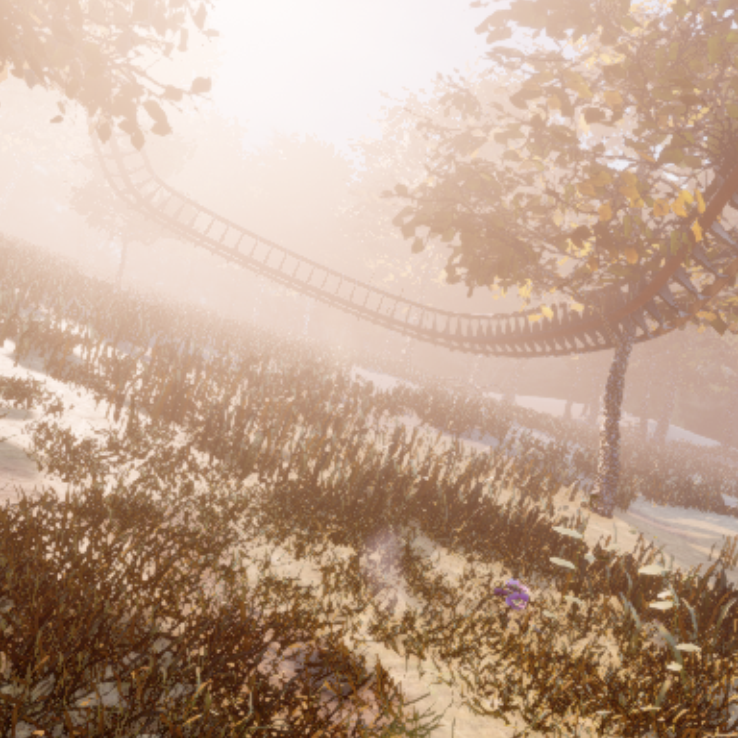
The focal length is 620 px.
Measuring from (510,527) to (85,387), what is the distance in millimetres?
11137

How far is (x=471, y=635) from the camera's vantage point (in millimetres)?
9021

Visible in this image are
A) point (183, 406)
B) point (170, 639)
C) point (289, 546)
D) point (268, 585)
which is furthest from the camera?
point (183, 406)

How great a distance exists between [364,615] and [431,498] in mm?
6022

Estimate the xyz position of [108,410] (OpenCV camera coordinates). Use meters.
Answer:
(-5.72, 0.97, 13.38)

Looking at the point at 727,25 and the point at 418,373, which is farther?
the point at 418,373

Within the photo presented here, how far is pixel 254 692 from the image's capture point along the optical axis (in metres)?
5.51

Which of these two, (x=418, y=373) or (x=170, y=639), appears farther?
(x=418, y=373)

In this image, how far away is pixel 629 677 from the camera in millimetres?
8269

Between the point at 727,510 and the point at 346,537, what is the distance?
27.4m

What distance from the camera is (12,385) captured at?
12384 mm

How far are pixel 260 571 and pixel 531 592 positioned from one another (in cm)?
616

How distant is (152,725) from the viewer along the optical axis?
15.3ft

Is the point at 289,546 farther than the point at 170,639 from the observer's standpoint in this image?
Yes

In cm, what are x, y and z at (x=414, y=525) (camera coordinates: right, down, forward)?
(100, 354, 1337)

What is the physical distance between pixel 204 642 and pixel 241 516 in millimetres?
4023

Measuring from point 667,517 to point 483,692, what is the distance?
2229 cm

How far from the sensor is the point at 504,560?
12936 mm

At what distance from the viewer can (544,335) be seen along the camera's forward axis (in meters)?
27.5

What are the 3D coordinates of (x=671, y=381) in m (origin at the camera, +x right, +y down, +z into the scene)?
(34.77, 1.87, 71.60)

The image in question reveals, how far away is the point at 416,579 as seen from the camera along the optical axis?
999 centimetres

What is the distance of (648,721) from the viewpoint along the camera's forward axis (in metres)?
6.64

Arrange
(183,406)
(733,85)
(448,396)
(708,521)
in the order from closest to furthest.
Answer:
(183,406) < (733,85) < (708,521) < (448,396)
